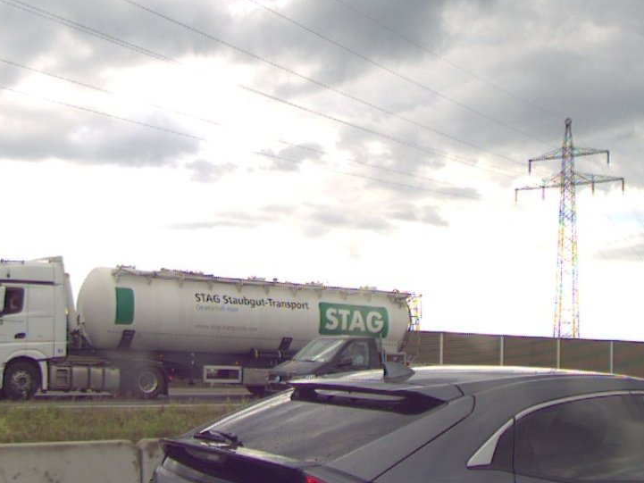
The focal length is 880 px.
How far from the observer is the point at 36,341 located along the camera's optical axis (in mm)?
23725

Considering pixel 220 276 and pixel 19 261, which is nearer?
pixel 19 261

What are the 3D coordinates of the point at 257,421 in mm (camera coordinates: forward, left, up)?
(2767, 205, -553)

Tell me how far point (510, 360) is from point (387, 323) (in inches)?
950

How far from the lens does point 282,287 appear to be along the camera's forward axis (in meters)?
29.0

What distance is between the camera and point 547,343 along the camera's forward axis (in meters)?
55.5

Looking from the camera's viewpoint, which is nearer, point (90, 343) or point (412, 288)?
point (90, 343)

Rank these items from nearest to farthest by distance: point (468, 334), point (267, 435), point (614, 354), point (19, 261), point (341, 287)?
point (267, 435) < point (19, 261) < point (341, 287) < point (468, 334) < point (614, 354)

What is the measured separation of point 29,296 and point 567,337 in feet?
134

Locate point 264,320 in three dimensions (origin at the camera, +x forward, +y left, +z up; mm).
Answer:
(28273, 1872, -2482)

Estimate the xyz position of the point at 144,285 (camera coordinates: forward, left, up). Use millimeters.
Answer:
(25886, 5319, -1229)

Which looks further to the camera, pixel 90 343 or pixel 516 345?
pixel 516 345

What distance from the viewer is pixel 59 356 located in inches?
974

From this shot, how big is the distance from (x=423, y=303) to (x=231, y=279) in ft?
26.0

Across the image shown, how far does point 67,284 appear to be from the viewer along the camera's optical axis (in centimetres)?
2441

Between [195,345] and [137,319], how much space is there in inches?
94.2

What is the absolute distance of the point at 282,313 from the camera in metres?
28.7

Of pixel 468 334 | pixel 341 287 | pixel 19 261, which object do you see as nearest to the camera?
pixel 19 261

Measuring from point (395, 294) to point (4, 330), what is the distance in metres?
14.2

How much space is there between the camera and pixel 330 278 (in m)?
31.1

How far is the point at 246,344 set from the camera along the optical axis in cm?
2829

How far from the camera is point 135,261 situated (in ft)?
88.6

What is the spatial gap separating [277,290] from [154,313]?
454cm
